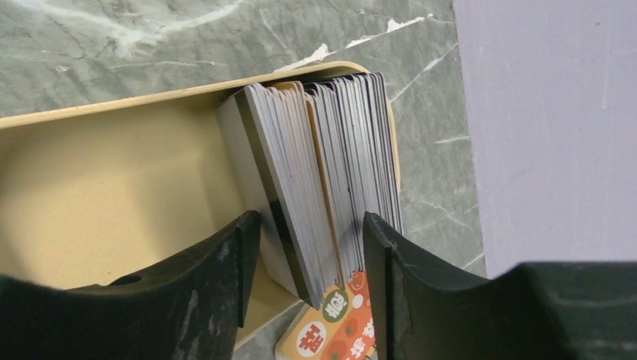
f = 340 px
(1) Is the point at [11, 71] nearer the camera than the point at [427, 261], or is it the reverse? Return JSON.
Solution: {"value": "point at [427, 261]"}
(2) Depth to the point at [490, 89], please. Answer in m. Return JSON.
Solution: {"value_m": 0.306}
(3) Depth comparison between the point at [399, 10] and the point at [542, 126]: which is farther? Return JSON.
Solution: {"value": "point at [542, 126]"}
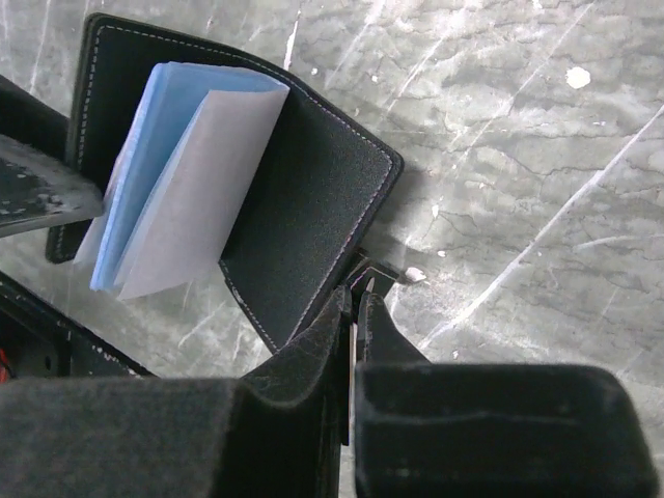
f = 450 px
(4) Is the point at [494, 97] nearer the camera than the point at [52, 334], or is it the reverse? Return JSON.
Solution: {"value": "point at [494, 97]"}
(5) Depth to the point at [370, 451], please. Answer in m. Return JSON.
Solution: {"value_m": 0.030}
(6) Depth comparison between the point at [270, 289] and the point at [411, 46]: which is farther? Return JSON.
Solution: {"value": "point at [270, 289]"}
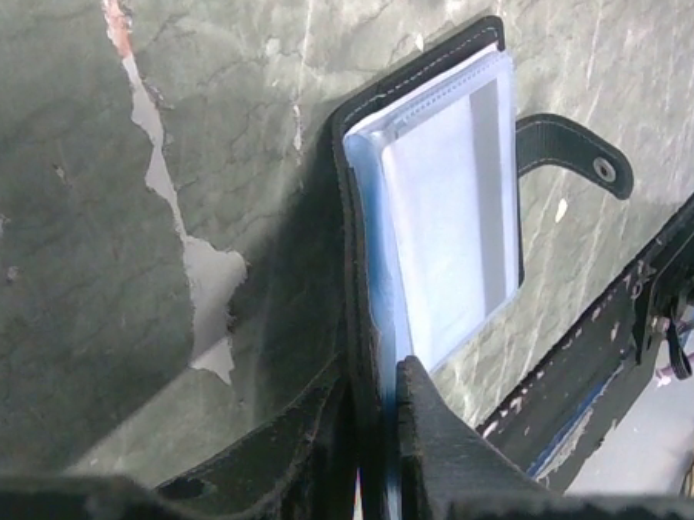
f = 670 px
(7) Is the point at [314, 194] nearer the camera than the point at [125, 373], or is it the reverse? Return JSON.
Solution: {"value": "point at [125, 373]"}
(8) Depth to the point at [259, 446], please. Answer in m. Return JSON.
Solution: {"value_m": 0.093}
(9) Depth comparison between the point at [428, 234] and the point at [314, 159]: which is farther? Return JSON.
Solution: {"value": "point at [428, 234]"}
